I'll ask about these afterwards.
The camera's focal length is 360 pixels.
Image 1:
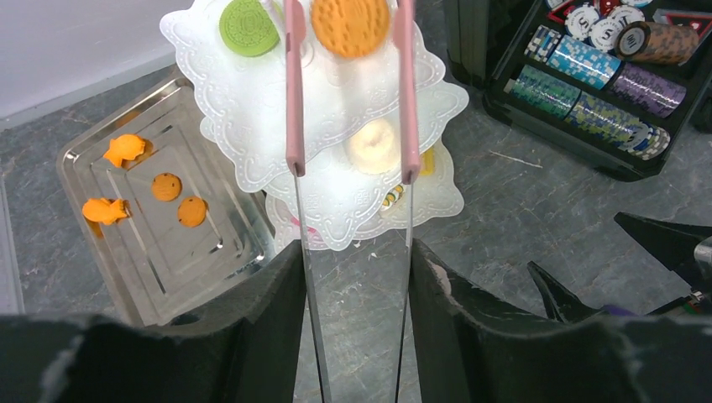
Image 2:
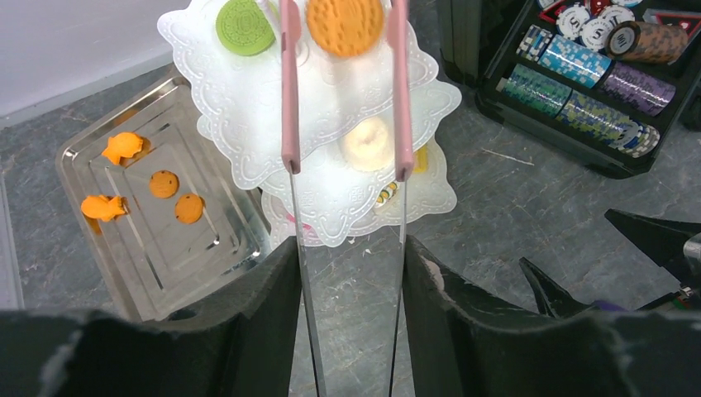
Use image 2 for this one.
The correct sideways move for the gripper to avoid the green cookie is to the right.
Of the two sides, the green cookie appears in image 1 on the left.
